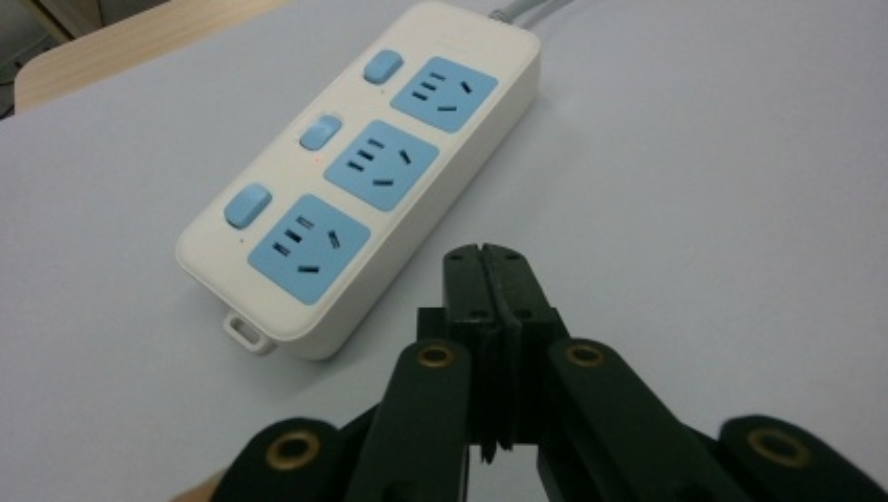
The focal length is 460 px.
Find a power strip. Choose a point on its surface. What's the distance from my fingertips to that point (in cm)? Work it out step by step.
Where the fingertips would meet: at (485, 277), depth: about 11.2 cm
Power strip: at (304, 239), depth: about 16.3 cm
Ahead = object depth - fingertip depth = 16.3 - 11.2 = 5.1 cm
Right of the fingertips: about -6.0 cm
Down from the fingertips: about -1.1 cm
Total distance = sqrt(ahead^2 + right^2 + down^2) = sqrt(5.1^2 + (-6.0)^2 + (-1.1)^2) = 8.0 cm
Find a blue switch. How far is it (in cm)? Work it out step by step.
Position in the image: (246, 208)
Edge pixels: (229, 223), (263, 189)
Span in the image = sqrt((263 - 229)^2 + (223 - 189)^2) = 48 px
True span: about 1.8 cm
Depth = focal length * true span / span in the image = 460 * 1.8 / 48 = 17.2 cm
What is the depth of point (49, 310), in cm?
19.7
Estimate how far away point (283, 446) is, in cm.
5.7
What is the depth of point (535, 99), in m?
0.220
